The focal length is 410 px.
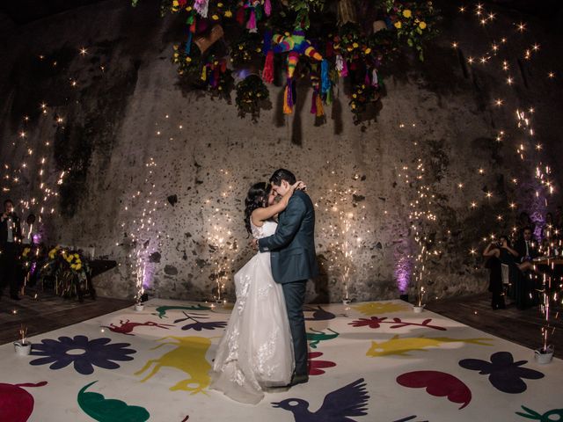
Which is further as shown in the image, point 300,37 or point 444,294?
point 444,294

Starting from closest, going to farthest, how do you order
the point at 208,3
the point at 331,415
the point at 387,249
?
the point at 331,415 → the point at 208,3 → the point at 387,249

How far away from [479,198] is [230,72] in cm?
427

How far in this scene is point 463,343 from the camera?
3.80 meters

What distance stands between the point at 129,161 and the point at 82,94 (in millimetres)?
1636

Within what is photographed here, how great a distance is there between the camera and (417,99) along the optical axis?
254 inches

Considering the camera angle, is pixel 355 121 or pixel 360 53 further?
pixel 355 121

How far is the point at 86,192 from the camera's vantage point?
6469 mm

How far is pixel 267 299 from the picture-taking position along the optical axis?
2.84 metres

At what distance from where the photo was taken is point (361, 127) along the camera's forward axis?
627cm

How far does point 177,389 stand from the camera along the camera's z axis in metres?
2.76

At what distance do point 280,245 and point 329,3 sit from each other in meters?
4.99

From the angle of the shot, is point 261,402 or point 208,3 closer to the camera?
point 261,402

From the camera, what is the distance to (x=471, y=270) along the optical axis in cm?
618

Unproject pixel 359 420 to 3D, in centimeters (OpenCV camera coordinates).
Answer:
(44, 118, 232)

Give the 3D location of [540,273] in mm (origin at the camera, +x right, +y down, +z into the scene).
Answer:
(3405, 827, 5414)

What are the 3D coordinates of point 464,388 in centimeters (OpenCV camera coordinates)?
(123, 119, 277)

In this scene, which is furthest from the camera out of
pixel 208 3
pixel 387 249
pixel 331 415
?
pixel 387 249

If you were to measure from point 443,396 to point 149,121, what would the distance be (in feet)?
18.2

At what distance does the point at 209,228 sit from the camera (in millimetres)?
6012

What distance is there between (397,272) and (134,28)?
5895mm

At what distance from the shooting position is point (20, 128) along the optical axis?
7414 mm

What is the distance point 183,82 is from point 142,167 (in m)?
1.49
